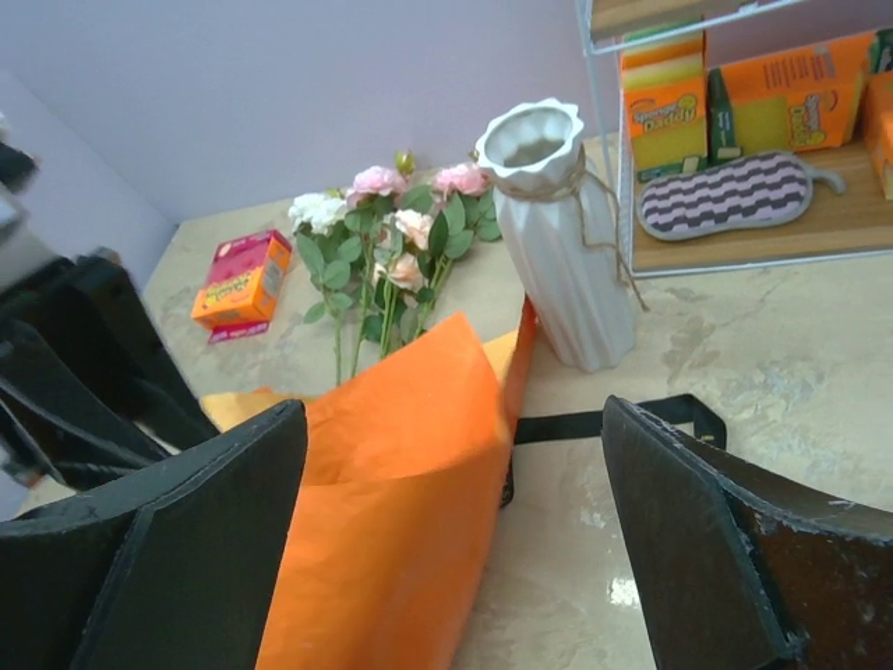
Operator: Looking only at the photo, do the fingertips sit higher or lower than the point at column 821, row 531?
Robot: In the photo, the fingertips appear higher than the point at column 821, row 531.
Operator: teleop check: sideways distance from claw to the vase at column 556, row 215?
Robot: It's 6.5 centimeters right.
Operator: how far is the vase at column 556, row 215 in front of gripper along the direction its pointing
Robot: Looks like 20.9 centimeters.
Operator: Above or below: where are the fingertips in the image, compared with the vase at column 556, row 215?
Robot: In the image, the fingertips are below the vase at column 556, row 215.
